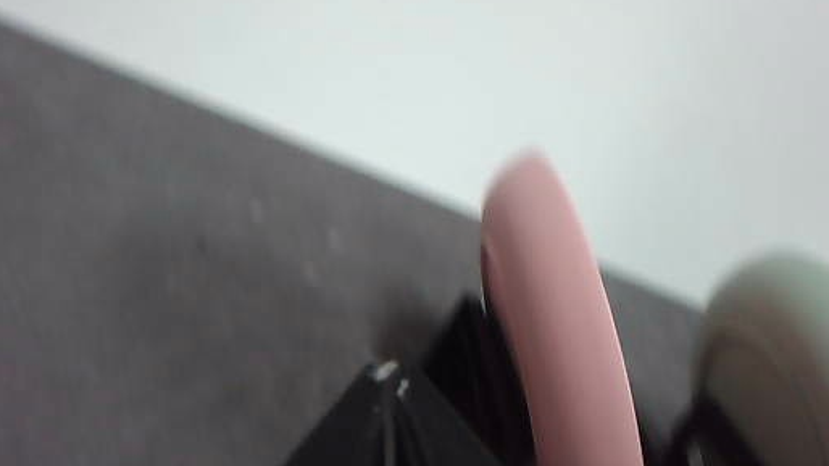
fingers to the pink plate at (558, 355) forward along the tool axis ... 12 cm.
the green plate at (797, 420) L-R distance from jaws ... Right by 18 cm.
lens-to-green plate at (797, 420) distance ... 33 cm.
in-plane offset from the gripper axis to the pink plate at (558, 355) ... Right by 6 cm; down by 7 cm.
